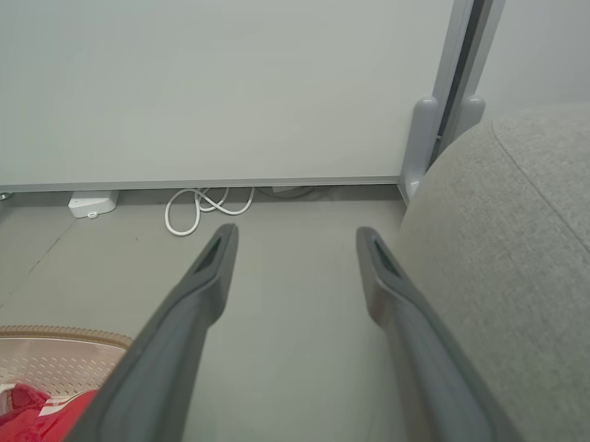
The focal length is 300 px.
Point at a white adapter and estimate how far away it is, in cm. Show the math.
Location: (92, 204)
Edges: (68, 204), (116, 204)
Size in pixels = 116 - 68 = 48 px
True size ~ 10.3 cm
Distance from the camera = focal length * true size / size in pixels = 300 * 10.3 / 48 = 64.4 cm
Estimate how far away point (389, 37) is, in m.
0.449
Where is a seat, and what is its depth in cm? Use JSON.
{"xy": [553, 245], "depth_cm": 14.8}
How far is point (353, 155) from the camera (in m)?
0.589
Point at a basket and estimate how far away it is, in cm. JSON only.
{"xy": [32, 334], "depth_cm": 30.9}
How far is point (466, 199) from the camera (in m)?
0.216
